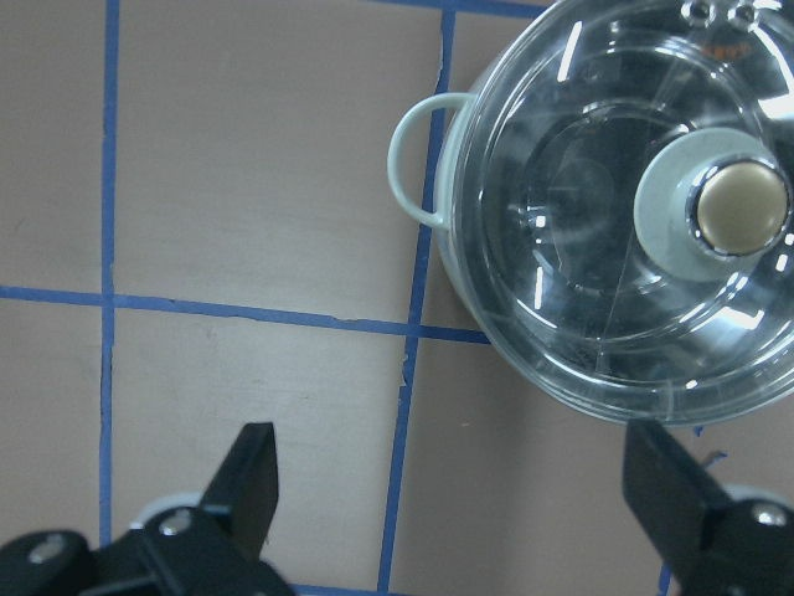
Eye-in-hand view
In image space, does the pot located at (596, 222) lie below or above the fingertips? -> above
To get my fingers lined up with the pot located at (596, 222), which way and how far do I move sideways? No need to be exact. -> 11 centimeters right
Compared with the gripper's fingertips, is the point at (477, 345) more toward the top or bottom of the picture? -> top
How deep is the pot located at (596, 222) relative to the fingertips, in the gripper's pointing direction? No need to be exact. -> 24 centimeters
